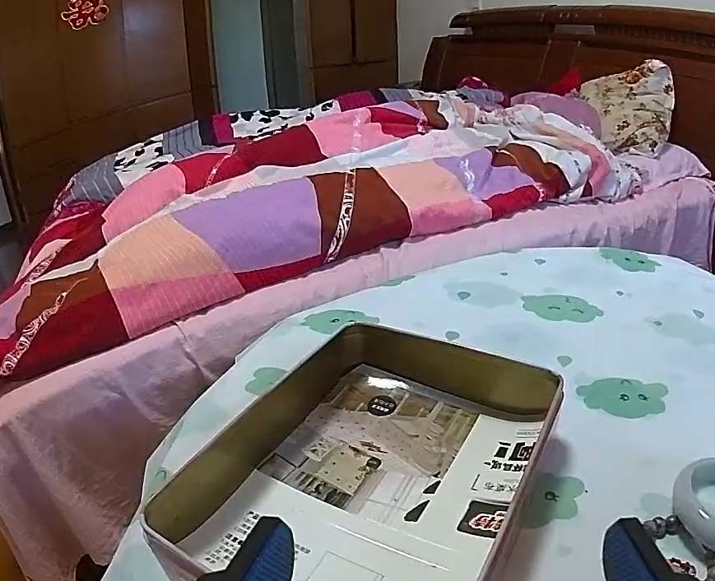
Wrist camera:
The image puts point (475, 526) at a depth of 0.230 m.
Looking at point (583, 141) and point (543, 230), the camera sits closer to point (543, 230).
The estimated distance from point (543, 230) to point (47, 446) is 1.031 m.
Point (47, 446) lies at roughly 0.675 m from the camera.
